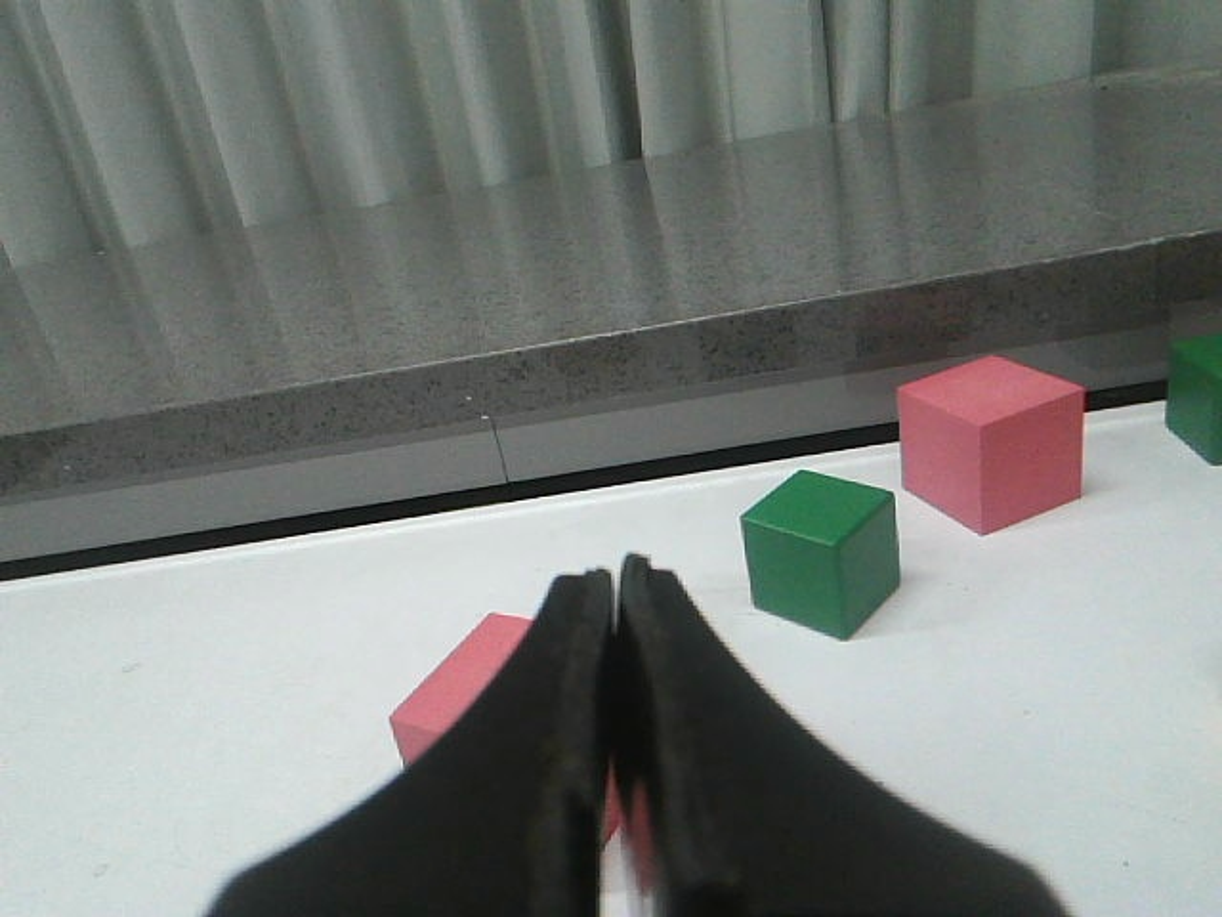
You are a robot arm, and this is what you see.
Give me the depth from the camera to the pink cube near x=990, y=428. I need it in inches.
17.0
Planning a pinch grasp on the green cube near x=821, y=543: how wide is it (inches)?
2.9
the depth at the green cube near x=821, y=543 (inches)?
15.2
